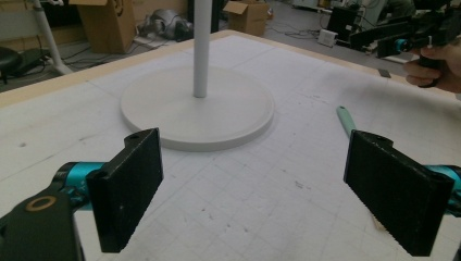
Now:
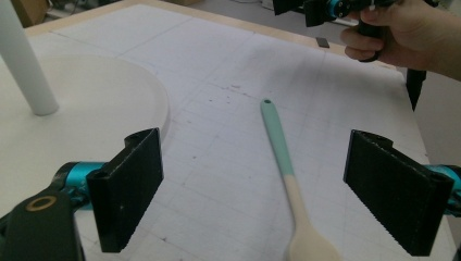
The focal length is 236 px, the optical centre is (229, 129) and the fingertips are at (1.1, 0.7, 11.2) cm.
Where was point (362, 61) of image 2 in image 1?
[421, 87]
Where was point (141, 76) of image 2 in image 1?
[252, 82]
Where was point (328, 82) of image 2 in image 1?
[391, 100]
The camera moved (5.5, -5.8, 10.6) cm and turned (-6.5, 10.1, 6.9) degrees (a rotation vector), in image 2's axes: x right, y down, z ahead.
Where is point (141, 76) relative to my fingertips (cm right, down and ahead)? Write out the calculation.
Same point in image 1: (252, 82)
Lens distortion: small
With the camera's turn undone = (252, 82) rotated by (6.5, -10.1, -6.9) degrees = (203, 53)
Disparity in x = 203 - 141 = 62 px
Pixels from centre = 203 - 229 = -26 px
Depth = (focal length · move right - pixels from centre · move ahead) / disparity = (236 · 5.5 - (-26) · 10.6) / 62 = (1298 - (-275.6)) / 62 = 1573.6 / 62 = 25.4 cm
Right of the camera = (x - centre x) · depth / focal length = (141 - 229) · 25.4 / 236 = -9.5 cm
Down from the camera = (y - centre y) · depth / focal length = (76 - 129) · 25.4 / 236 = -5.7 cm
From the fingertips = (right, down, depth) - fingertips = (-9.5, -5.7, 25.4) - (1.1, 0.7, 11.2) = (-10.6, -6.4, 14.2) cm
Between the fingers? no
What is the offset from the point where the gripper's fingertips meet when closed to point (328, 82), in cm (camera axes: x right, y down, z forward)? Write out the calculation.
Same point in image 1: (391, 100)
Lens distortion: small
With the camera's turn undone = (391, 100) rotated by (6.5, -10.1, -6.9) degrees = (333, 61)
Disparity in y = 61 - 82 = -21 px
Pixels from centre = 61 - 129 = -68 px
Depth = (focal length · move down - pixels from centre · move ahead) / disparity = (236 · (-5.8) - (-68) · 10.6) / (-21) = (-1368.8 - (-720.8)) / (-21) = -648 / (-21) = 30.9 cm
Right of the camera ≈ 13.1 cm
Down from the camera ≈ -6.3 cm
From the fingertips = (right, down, depth) - fingertips = (13.1, -6.3, 30.9) - (1.1, 0.7, 11.2) = (12.0, -7.0, 19.7) cm
Between the fingers? no
